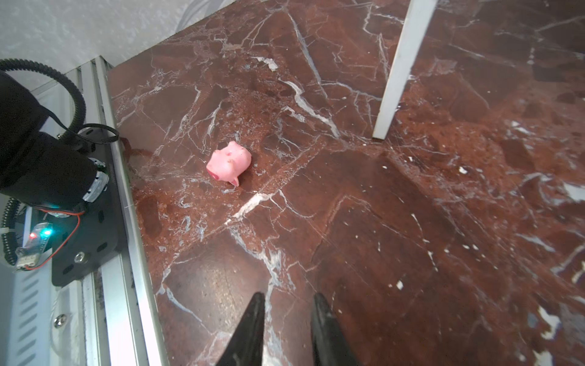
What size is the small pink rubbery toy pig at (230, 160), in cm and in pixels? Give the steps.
Physical span ≈ 3.9 cm
Edge pixels: (220, 180), (239, 144)
Span in the image = √((239 − 220)² + (180 − 144)²) = 41 px
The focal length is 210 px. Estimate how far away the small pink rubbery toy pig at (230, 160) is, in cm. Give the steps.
Distance = focal length × physical span ÷ span in the image = 210 × 3.9 ÷ 41 = 20.0 cm
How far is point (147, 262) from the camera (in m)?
0.201
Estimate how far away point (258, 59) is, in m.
0.316
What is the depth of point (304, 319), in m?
0.157
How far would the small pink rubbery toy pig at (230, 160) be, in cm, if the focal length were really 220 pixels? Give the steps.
Distance = focal length × physical span ÷ span in the image = 220 × 3.9 ÷ 41 = 20.9 cm
